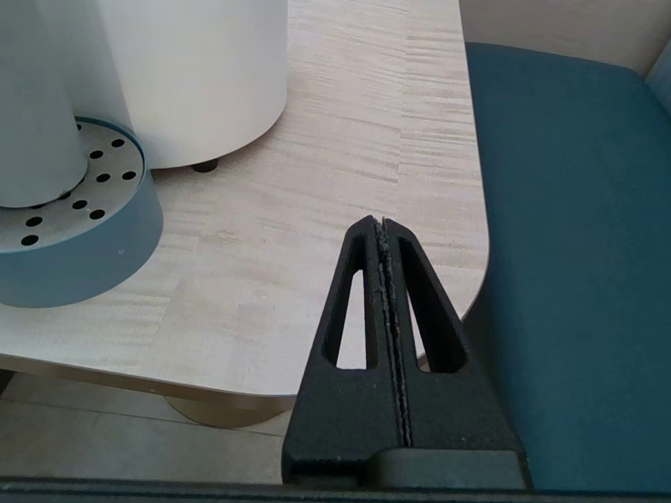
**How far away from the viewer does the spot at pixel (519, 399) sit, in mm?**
About 572 mm

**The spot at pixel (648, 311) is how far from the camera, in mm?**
About 674 mm

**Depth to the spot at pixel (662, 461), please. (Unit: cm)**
About 53 cm

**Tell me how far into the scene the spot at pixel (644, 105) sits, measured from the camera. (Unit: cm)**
About 107 cm

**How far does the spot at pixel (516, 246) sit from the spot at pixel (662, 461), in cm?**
About 35 cm

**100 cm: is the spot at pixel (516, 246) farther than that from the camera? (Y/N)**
N

